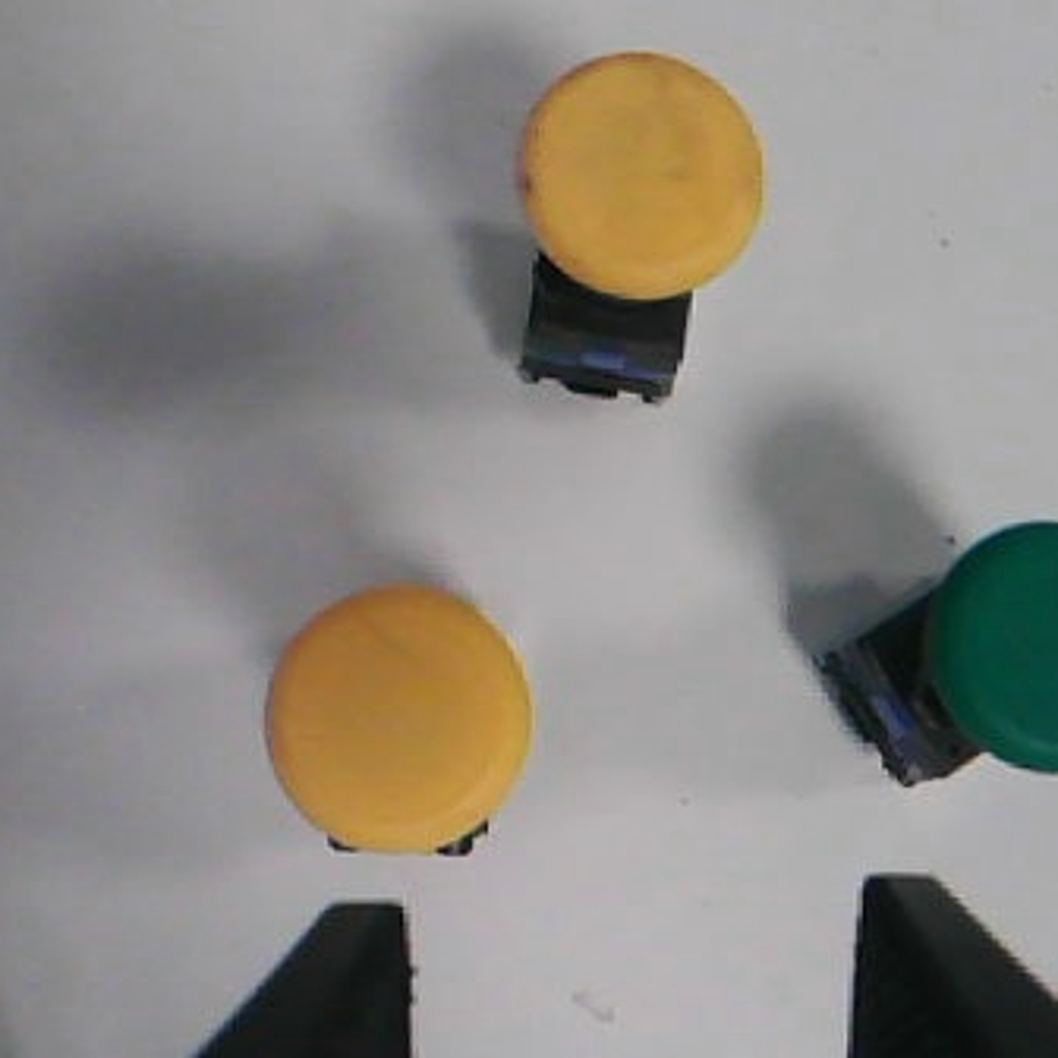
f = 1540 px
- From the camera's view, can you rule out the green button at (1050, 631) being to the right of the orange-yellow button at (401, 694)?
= no
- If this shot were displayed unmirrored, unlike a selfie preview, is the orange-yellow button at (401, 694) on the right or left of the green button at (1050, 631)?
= left
